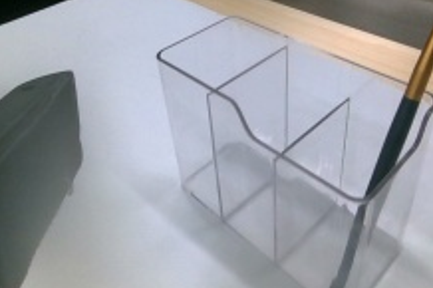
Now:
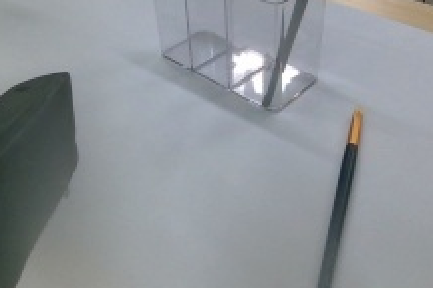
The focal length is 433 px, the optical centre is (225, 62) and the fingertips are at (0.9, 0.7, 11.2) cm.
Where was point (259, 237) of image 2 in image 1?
out of view
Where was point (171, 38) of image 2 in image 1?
[193, 156]
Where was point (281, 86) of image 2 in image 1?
[353, 273]
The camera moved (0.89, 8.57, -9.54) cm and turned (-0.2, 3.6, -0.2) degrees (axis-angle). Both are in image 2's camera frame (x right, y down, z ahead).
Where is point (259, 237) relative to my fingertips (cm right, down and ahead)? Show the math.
Same point in image 1: out of view, so can't triangulate
Depth: about 22.1 cm
Right of the camera = (x - centre x) * depth / focal length = (259 - 225) * 22.1 / 433 = 1.7 cm
Down from the camera = (y - centre y) * depth / focal length = (237 - 62) * 22.1 / 433 = 8.9 cm
From the fingertips = (right, down, depth) - fingertips = (1.7, 8.9, 22.1) - (0.9, 0.7, 11.2) = (0.8, 8.2, 10.9) cm
Between the fingers? no
